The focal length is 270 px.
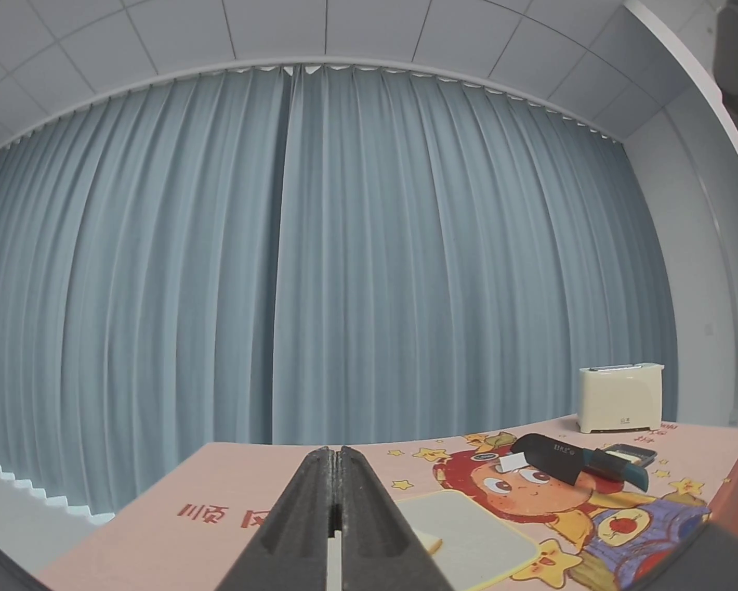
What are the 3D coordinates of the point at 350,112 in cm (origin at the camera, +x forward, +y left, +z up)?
(145.1, 8.1, 109.2)

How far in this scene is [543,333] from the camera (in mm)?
1358

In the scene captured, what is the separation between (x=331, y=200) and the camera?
1.270m

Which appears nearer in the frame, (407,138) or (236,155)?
(236,155)

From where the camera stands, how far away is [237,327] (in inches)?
41.97

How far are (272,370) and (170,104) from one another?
184.7 centimetres

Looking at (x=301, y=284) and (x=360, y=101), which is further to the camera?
(x=360, y=101)

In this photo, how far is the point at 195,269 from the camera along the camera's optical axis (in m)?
1.093

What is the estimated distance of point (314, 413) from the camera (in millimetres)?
1060

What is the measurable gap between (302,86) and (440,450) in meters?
1.981

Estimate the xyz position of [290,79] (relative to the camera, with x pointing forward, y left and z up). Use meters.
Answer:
(1.464, 0.460, 1.432)

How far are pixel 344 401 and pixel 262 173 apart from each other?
1.168 meters

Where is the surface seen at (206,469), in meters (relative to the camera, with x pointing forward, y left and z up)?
(0.395, 0.303, -0.333)

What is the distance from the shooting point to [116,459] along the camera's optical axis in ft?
2.711

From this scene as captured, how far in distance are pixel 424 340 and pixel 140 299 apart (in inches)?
53.35

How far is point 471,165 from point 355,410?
1.479 meters

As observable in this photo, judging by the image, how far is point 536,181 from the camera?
5.215ft

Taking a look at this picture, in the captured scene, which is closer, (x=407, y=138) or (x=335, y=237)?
(x=335, y=237)

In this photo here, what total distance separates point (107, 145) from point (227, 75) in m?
0.943

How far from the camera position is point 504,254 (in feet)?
4.623

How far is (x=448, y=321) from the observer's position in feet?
4.099
